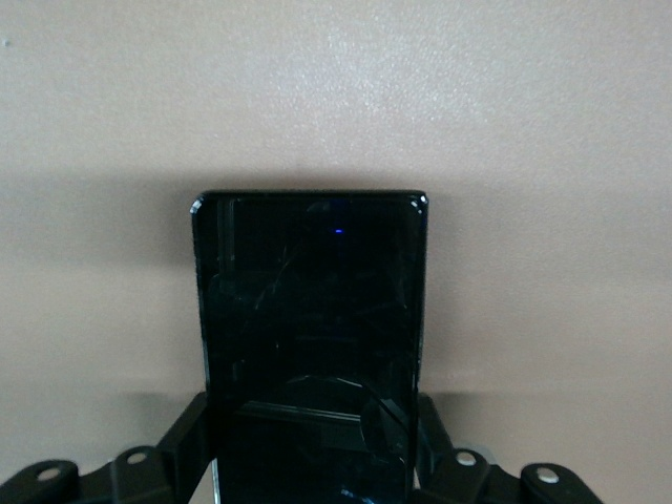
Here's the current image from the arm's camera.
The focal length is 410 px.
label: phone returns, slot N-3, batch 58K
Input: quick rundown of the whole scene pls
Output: A glossy black slab that looks like a phone sits between two black gripper fingers with round holes in them. Behind it is a plain pale beige surface with soft shadows, and nothing else is on it.
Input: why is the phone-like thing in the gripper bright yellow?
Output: It isn't yellow, it's black and glossy.
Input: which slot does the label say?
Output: The label says slot N-3.
Input: How much farther from the viewer is point (431, 420) than point (28, 487)?
Output: 3.5 centimeters
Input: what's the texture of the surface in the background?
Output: It has a fine, grainy texture with a slight sheen.
Input: How far does the camera sit from point (193, 347)?
Output: 14.2 centimeters
Input: Estimate the real-world distance between the long slim black phone at (312, 326) and point (28, 487).
Output: 7.8 centimeters
Input: Quick one: point (448, 343) nearer the lens than the long slim black phone at (312, 326)? (yes/no)
Output: no
